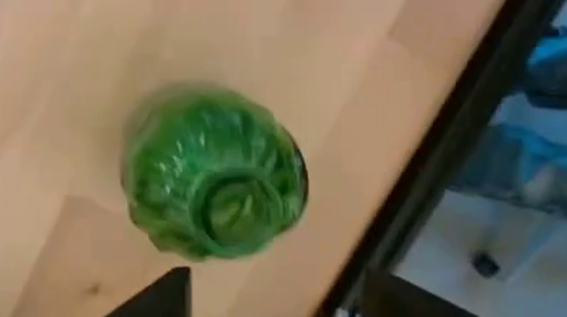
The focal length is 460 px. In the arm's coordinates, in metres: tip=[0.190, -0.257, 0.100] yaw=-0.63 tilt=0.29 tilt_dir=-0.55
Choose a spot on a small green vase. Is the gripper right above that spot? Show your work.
Small green vase: pixel (215, 189)
Where the gripper would land: (225, 222)
Offset right in the picture ≈ -0.002 m
Offset up in the picture ≈ 0.011 m
Picture right, in the arm's axes = (cos(yaw), sin(yaw)) = (cos(-0.63), sin(-0.63)) = (0.808, -0.589)
Picture up, in the arm's axes = (-sin(yaw), cos(yaw)) = (0.589, 0.808)
Move = offset right * picture right + offset up * picture up = -0.002 * (0.808, -0.589) + 0.011 * (0.589, 0.808) = (0.005, 0.010) m
New position = tip + move = (0.190, -0.257) + (0.005, 0.010) = (0.195, -0.247) m
Distance to move = sqrt(0.005^2 + 0.010^2) = 0.011 m
Lined up (within 0.02 m)? 0.011 < 0.02, so yes
